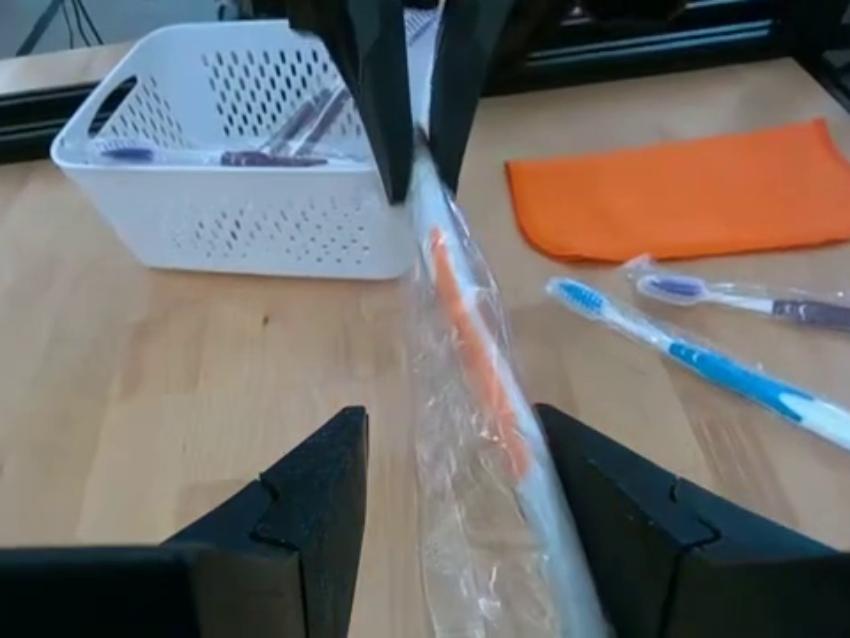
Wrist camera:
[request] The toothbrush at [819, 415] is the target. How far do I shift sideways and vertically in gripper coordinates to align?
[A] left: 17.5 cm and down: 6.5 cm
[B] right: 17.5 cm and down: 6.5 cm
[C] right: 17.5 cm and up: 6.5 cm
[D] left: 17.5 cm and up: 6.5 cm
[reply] B
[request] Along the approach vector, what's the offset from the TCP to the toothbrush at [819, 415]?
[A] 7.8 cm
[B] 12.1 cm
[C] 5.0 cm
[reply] B
